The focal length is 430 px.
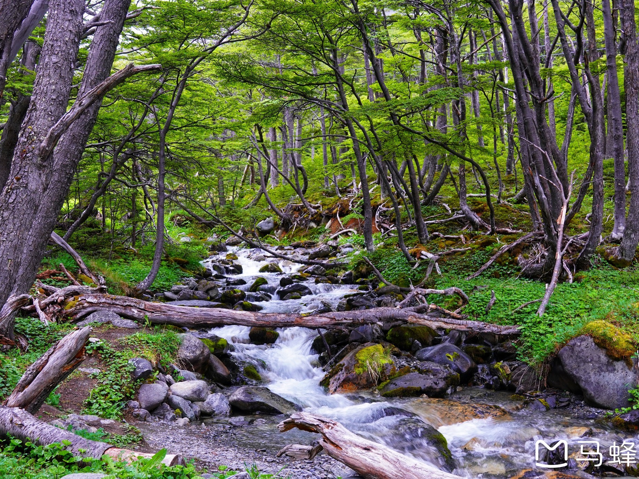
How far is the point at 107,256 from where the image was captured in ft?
42.7

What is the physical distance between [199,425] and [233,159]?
68.7 ft

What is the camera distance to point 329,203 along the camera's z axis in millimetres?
19964

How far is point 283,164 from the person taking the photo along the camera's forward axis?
79.4ft

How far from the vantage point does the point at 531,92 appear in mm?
8682

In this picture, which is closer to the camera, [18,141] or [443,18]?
[18,141]

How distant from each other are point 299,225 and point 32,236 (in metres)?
15.7

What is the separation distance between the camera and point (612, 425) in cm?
546

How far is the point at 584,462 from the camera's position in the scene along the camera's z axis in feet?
15.5

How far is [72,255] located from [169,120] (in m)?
3.68

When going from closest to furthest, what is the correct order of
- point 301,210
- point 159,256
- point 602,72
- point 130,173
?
point 602,72, point 159,256, point 130,173, point 301,210

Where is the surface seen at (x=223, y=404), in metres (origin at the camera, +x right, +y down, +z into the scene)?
(-1.40, 2.38, 6.22)

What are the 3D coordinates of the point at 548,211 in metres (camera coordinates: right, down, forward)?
(4.41, -0.54, 8.41)

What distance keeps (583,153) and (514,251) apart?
451 inches

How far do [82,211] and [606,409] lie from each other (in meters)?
13.6

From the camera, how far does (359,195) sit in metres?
18.5

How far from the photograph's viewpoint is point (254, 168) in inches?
1238

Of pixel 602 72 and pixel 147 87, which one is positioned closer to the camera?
pixel 602 72

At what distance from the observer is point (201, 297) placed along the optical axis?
1116 centimetres

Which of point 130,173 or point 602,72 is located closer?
point 602,72

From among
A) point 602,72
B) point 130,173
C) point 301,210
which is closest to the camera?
point 602,72

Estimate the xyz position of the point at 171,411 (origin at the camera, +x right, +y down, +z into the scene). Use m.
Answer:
(-1.94, 2.26, 5.62)

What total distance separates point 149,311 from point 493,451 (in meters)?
5.69
